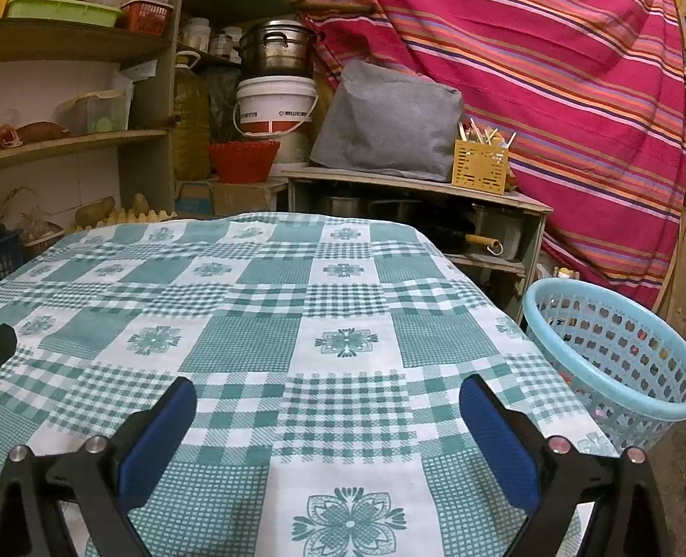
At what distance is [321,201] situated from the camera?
1.019 meters

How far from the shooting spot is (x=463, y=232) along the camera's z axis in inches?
34.30

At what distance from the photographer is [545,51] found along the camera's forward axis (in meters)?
0.827

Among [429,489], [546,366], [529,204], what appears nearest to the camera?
[429,489]

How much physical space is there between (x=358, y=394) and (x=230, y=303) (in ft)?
0.538

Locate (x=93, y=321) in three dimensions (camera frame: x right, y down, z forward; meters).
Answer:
(-0.243, 0.042, 0.242)

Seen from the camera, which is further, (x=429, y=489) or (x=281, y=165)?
(x=281, y=165)

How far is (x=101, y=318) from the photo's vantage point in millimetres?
250

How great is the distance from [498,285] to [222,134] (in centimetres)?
118.8

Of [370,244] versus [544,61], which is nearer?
[370,244]

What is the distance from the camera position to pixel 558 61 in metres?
0.827

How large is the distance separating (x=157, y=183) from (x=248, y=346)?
0.874m

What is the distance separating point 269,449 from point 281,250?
13.21 inches

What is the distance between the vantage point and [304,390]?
0.197 meters

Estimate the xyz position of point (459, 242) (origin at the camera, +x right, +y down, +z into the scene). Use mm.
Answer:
(332, -103, 870)

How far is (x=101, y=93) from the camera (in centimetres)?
53.7

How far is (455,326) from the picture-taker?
27.6 cm

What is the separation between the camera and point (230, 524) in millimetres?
106

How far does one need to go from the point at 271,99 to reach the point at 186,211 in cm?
48.3

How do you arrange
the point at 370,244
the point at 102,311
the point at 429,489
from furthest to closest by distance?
1. the point at 370,244
2. the point at 102,311
3. the point at 429,489

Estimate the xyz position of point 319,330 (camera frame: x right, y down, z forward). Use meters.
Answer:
(-0.019, 0.043, 0.264)

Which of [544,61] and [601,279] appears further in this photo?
[601,279]

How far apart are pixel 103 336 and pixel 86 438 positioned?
122mm
